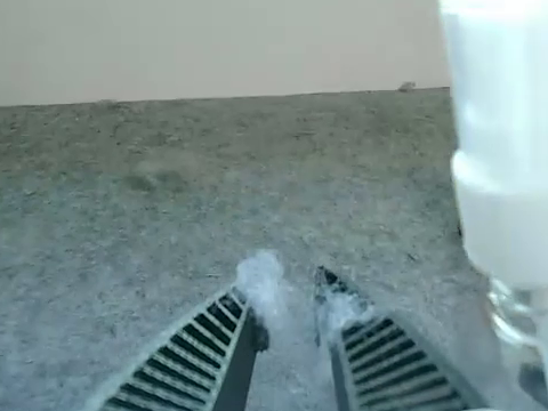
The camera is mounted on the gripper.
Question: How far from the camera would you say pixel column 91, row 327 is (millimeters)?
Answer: 264 millimeters

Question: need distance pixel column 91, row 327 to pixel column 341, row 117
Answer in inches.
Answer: 10.5 inches

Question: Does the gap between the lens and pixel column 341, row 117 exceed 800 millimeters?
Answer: Nope

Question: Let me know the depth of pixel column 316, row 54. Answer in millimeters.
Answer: 444 millimeters

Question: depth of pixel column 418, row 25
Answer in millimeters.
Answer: 444 millimeters

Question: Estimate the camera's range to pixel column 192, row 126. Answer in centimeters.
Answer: 41.6 centimeters

